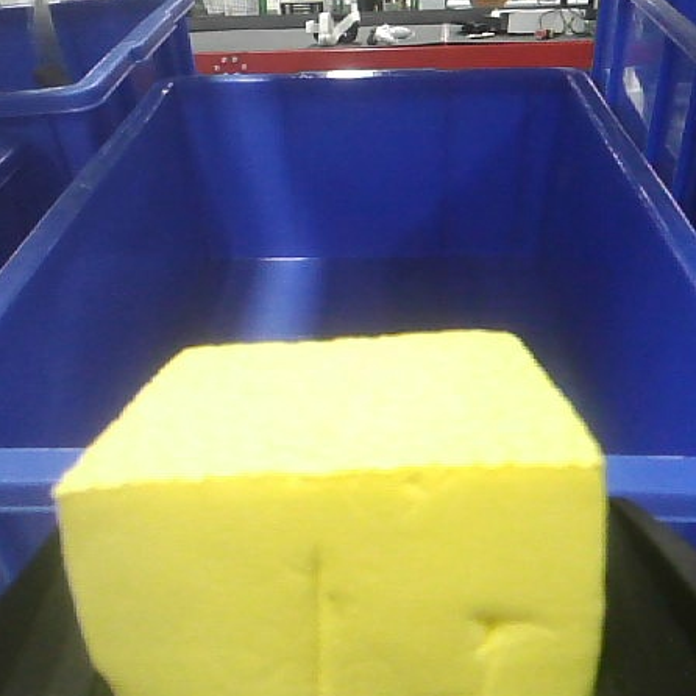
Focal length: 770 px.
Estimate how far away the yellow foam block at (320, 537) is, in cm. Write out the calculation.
True size ≈ 5.3 cm
Endpoints: (61, 537), (606, 537)
Size in pixels = 606 - 61 = 545 px
Distance from the camera = focal length · true size / size in pixels = 770 · 5.3 / 545 = 7.5 cm
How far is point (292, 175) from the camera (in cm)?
69.7
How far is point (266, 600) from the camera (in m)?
0.076
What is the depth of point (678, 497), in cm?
26.4
